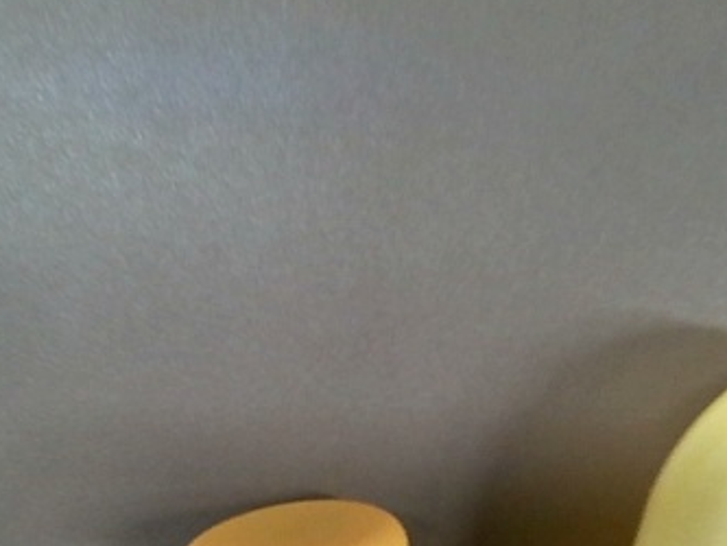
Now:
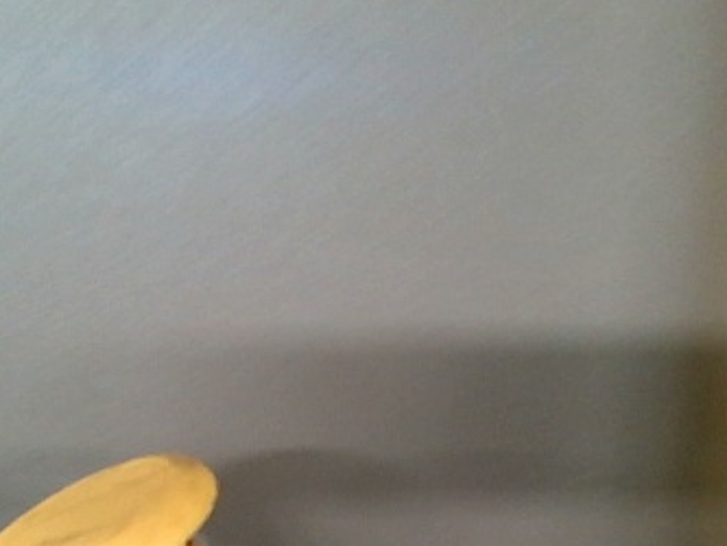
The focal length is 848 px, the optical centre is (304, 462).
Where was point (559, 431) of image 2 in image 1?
out of view
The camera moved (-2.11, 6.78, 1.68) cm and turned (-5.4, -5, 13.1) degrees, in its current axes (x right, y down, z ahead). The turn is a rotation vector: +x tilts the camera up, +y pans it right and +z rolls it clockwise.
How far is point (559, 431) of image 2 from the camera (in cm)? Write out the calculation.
In image 1: out of view, so can't triangulate
Depth by eye ≈ 15.9 cm
